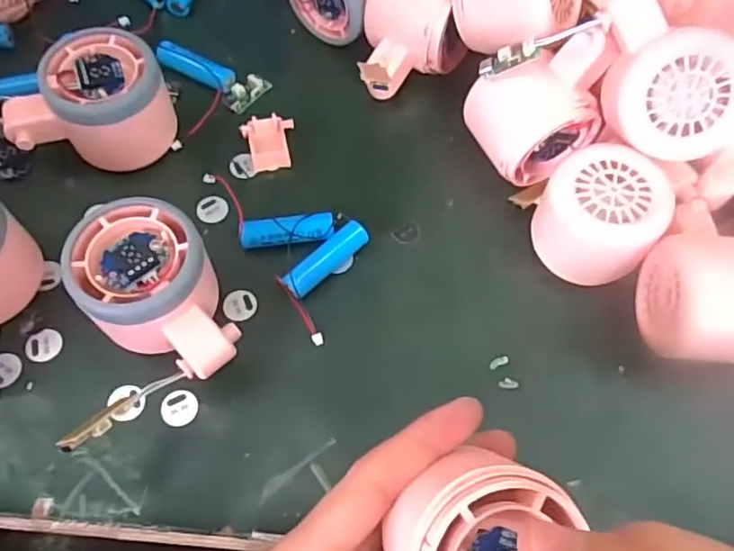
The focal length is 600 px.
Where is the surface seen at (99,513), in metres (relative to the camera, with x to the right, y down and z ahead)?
(-0.116, 0.103, 0.261)

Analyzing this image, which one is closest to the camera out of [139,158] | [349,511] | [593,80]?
[349,511]

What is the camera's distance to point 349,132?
362mm

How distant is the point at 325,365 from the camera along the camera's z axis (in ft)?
0.951

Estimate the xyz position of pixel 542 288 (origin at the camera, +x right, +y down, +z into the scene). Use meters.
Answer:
(0.092, 0.007, 0.314)

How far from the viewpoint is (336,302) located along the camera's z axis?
11.99 inches

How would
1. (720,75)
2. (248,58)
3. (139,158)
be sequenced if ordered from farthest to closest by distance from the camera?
(248,58) > (139,158) > (720,75)

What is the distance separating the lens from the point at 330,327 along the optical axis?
0.977 feet

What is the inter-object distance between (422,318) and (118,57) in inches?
8.17

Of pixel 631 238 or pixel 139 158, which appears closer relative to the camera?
pixel 631 238

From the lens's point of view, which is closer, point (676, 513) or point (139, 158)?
point (676, 513)

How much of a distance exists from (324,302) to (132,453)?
11.2 centimetres

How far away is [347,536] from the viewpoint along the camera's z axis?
19.3 centimetres

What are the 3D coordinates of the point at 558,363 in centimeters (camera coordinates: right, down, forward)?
(9.5, 4.3, 29.8)

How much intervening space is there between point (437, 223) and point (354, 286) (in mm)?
60

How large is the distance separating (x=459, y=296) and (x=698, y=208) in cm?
12.7

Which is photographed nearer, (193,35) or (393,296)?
(393,296)

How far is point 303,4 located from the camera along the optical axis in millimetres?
379

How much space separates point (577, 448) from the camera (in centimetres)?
28.1

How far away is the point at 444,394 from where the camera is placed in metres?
0.287

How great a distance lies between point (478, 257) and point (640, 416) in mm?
110

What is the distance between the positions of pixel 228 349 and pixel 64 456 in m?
0.090

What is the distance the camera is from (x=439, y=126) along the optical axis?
0.358 metres
